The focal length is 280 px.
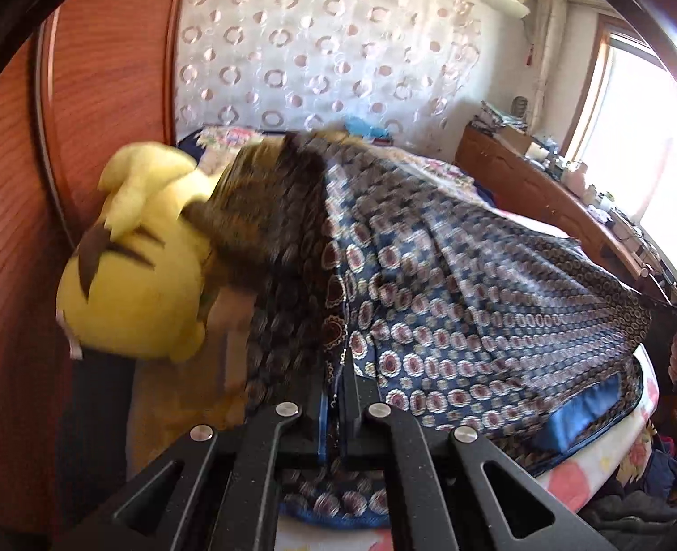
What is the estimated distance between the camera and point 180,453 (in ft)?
0.17

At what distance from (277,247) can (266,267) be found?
0.048ft

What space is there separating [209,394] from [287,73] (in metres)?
1.91

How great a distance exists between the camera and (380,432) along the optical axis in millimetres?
68

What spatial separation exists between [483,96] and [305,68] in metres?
1.42

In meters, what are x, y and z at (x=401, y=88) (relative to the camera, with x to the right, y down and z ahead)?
(0.464, -1.367, 1.650)

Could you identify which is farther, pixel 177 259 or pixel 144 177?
pixel 177 259

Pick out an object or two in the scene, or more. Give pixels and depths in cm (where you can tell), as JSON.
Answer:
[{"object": "patterned garment", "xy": [466, 301], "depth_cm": 18.8}, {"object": "yellow plush toy", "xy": [135, 274], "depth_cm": 27.9}, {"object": "bed", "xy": [610, 458]}]

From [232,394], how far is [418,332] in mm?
336

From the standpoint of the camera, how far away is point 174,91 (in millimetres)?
772

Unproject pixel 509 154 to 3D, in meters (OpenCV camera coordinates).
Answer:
(1.186, -0.851, 1.512)

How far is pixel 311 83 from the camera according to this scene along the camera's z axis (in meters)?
1.56

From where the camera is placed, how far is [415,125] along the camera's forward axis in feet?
6.08

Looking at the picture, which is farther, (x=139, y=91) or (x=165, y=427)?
(x=139, y=91)

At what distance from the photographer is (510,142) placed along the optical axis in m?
1.52

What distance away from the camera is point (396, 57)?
1.47 meters

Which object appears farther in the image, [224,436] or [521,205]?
[521,205]

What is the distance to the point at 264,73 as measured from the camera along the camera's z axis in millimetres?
1442
